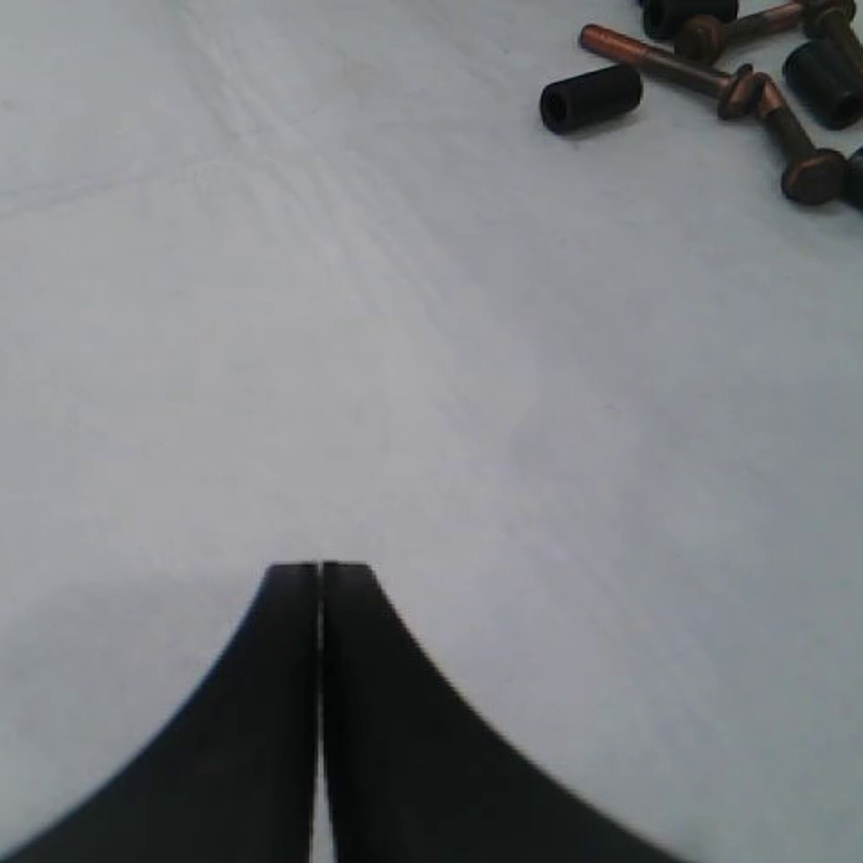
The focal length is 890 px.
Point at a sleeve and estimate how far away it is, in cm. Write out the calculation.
Pixel: (590, 99)
Edge pixels: (541, 114), (642, 85)
Size in pixels = sqrt((642 - 541)**2 + (114 - 85)**2) = 105 px
True size ~ 3.9 cm
Depth = focal length * true size / size in pixels = 890 * 3.9 / 105 = 33.1 cm
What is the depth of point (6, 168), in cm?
30.4
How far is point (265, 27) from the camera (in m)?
0.368
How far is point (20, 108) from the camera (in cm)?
32.5
